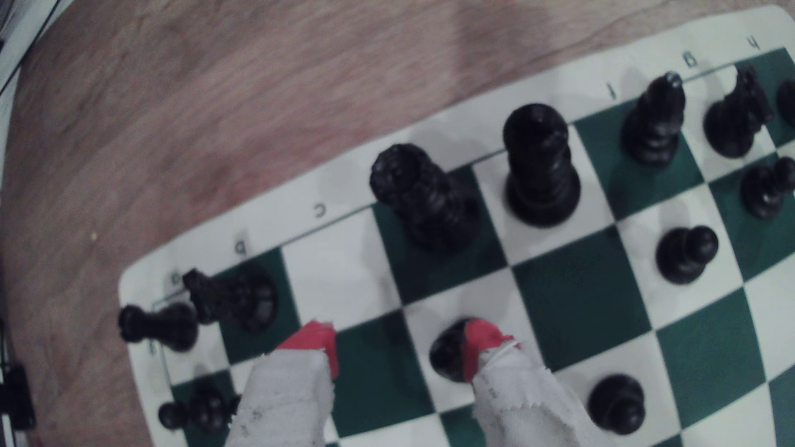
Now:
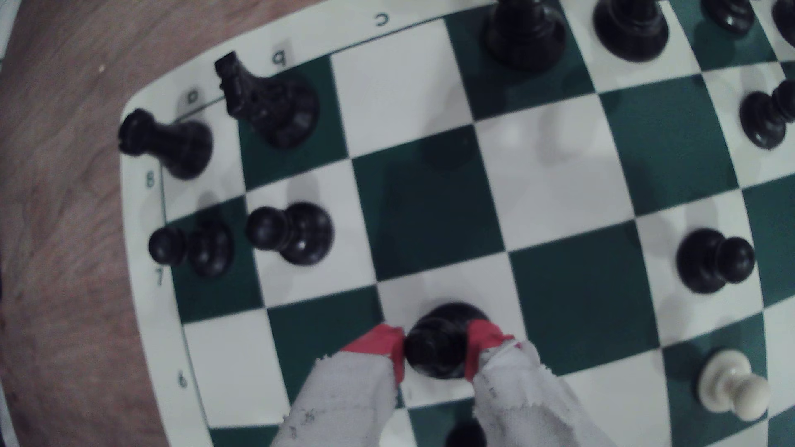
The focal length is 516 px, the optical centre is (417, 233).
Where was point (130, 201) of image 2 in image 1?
[139, 363]
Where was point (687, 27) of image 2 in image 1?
[603, 174]
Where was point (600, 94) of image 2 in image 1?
[512, 267]
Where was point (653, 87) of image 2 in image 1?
[564, 249]
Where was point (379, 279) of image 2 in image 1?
[341, 436]
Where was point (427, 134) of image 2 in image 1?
[365, 319]
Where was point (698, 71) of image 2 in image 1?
[612, 222]
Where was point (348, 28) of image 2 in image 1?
[292, 220]
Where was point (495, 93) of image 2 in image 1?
[419, 277]
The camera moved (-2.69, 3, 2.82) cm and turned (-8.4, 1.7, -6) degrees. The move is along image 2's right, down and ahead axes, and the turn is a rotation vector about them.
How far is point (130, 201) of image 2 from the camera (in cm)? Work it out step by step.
Match in image 1: (139, 363)
Lens distortion: too large to triangulate
Depth by eye ≈ 17.0 cm
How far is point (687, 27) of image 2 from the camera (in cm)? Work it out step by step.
Match in image 1: (603, 174)
Lens distortion: too large to triangulate
Depth by eye ≈ 12.8 cm
